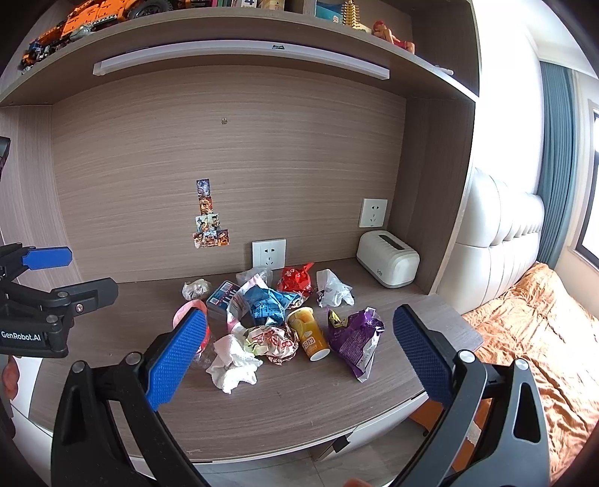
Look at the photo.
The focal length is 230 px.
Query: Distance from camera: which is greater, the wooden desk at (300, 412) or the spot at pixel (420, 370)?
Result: wooden desk at (300, 412)
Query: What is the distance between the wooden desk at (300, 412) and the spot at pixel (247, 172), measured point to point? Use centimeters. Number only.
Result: 46.2
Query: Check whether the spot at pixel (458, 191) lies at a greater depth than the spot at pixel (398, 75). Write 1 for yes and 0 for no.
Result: 1
